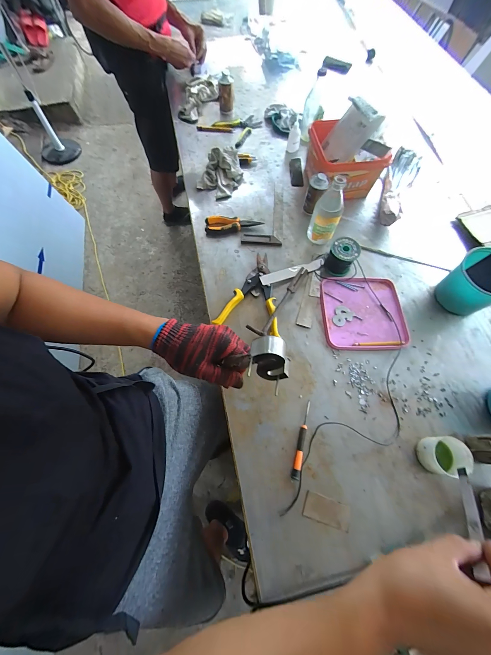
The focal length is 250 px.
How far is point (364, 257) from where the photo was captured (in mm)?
667

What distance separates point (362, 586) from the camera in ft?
0.774

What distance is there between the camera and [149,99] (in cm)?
96.7

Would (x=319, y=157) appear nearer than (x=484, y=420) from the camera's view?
No

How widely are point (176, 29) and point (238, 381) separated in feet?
4.326

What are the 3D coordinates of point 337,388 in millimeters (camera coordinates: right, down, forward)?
(196, 130, 540)

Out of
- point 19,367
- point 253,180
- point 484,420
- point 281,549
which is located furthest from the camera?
point 253,180

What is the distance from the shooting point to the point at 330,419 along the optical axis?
0.507 metres

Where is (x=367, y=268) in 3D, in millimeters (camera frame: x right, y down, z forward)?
(313, -153, 651)

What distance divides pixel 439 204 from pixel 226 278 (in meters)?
0.683

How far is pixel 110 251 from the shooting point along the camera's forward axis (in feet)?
5.357

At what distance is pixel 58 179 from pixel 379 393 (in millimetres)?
2488

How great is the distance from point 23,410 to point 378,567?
1.226 feet

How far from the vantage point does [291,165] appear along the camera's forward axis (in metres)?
0.820

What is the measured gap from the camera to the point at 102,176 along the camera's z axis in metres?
1.850

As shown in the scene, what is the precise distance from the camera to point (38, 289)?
335mm

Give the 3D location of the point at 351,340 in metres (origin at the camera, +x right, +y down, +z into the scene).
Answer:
(0.243, 0.030, 0.577)

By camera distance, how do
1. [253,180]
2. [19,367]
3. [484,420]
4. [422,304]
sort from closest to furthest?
[19,367] < [484,420] < [422,304] < [253,180]

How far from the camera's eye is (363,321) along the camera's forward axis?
596 mm

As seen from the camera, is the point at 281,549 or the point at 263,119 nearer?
the point at 281,549

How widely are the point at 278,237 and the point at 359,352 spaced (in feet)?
1.226

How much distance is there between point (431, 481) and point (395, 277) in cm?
45.4

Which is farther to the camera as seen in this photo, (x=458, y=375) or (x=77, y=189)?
(x=77, y=189)
